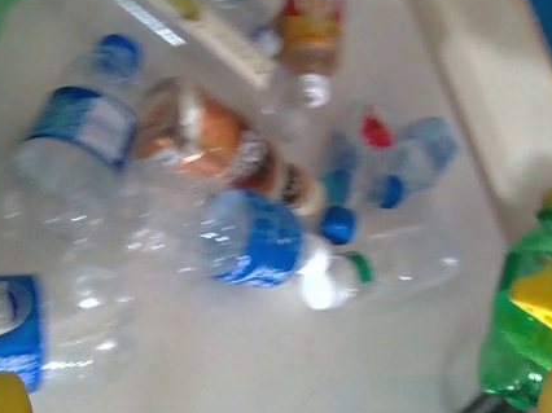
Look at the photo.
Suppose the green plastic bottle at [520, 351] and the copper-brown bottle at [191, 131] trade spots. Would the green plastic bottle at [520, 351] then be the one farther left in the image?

yes

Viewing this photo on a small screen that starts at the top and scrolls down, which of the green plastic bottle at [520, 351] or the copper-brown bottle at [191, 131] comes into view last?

the green plastic bottle

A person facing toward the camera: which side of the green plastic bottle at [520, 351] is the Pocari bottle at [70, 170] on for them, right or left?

right

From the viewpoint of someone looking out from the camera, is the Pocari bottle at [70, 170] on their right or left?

left

